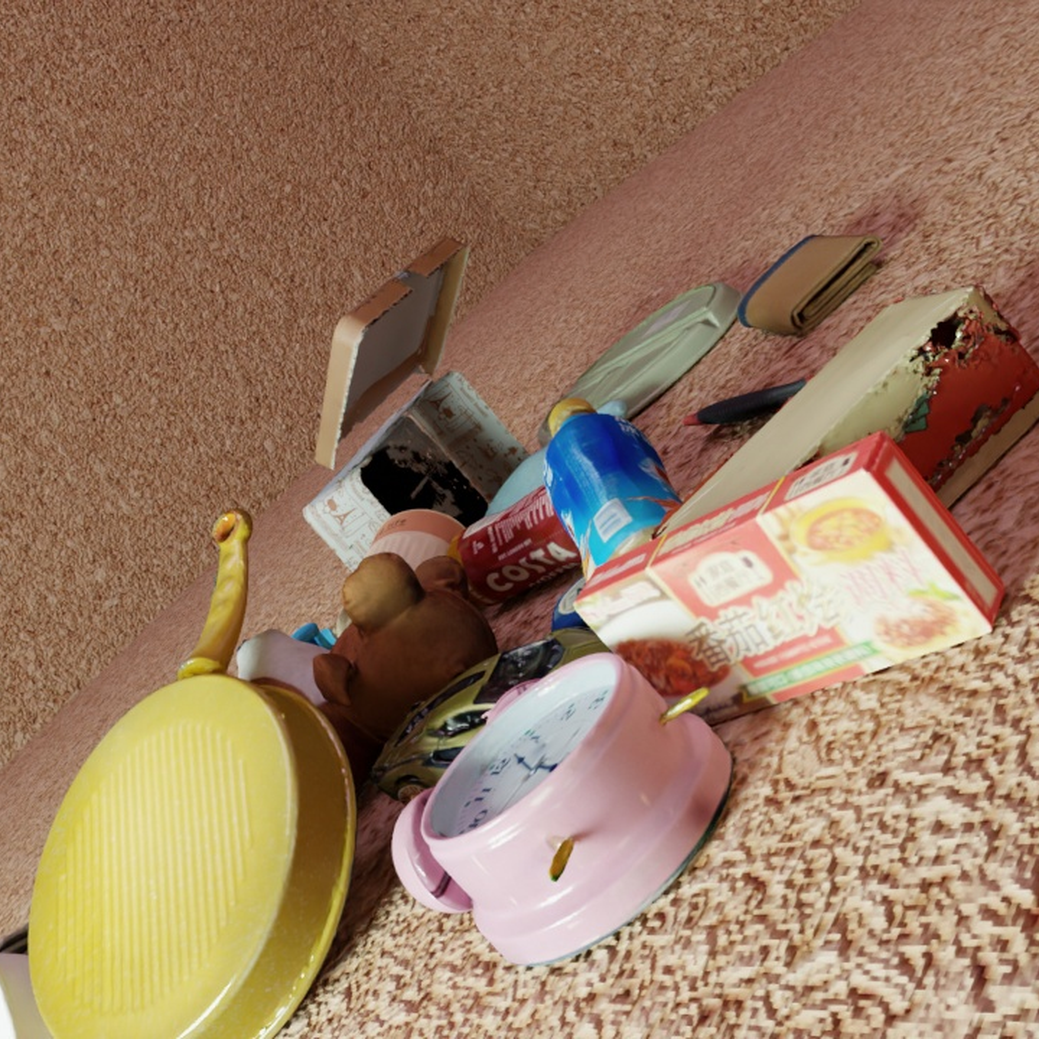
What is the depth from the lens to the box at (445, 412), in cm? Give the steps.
Edge pixels: (451, 239), (348, 567)
Real span parallel to the image plane: about 26.9 cm
Apparent span = sqrt((451 - 348)^2 + (567 - 239)^2) = 344 px
Focal length: about 1320 px
Depth = focal length * real span / apparent span = 1320 * 26.9 / 344 = 103.2 cm
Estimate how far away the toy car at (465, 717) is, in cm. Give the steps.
Edge pixels: (377, 788), (583, 627)
Real span parallel to the image plane: about 13.5 cm
Apparent span = sqrt((583 - 377)^2 + (788 - 627)^2) = 261 px
Depth = focal length * real span / apparent span = 1320 * 13.5 / 261 = 68.3 cm
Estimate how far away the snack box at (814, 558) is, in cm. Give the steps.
Edge pixels: (615, 653), (951, 511)
Real span parallel to the image plane: about 13.6 cm
Apparent span = sqrt((951 - 615)^2 + (653 - 511)^2) = 365 px
Depth = focal length * real span / apparent span = 1320 * 13.6 / 365 = 49.2 cm
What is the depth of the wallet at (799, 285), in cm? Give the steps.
Edge pixels: (759, 330), (861, 235)
Real span parallel to the image plane: about 10.2 cm
Apparent span = sqrt((861 - 759)^2 + (330 - 235)^2) = 139 px
Depth = focal length * real span / apparent span = 1320 * 10.2 / 139 = 96.9 cm
